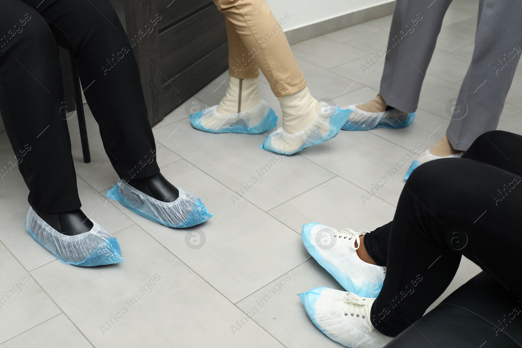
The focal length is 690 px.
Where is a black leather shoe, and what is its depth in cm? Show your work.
Location: (68, 222)
Edges: (38, 215), (93, 225)
Span in the image = √((93 − 38)² + (225 − 215)²) = 56 px
Physical span ≈ 13.6 cm
Depth = focal length × physical span ÷ span in the image = 690 × 13.6 ÷ 56 = 167.6 cm
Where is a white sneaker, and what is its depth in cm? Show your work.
Location: (343, 258)
Edges: (304, 225), (379, 292)
Span in the image = √((379 − 304)² + (292 − 225)²) = 101 px
Physical span ≈ 24.6 cm
Depth = focal length × physical span ÷ span in the image = 690 × 24.6 ÷ 101 = 168.1 cm
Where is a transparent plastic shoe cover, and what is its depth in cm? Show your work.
Location: (160, 209)
Edges: (107, 193), (211, 216)
Span in the image = √((211 − 107)² + (216 − 193)²) = 107 px
Physical span ≈ 28.2 cm
Depth = focal length × physical span ÷ span in the image = 690 × 28.2 ÷ 107 = 181.9 cm
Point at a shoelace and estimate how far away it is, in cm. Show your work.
Location: (357, 307)
Edges: (345, 296), (373, 325)
Span in the image = √((373 − 345)² + (325 − 296)²) = 40 px
Physical span ≈ 8.8 cm
Depth = focal length × physical span ÷ span in the image = 690 × 8.8 ÷ 40 = 151.8 cm
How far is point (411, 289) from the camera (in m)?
1.312
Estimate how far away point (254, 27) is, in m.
1.962
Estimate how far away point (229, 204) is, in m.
1.960
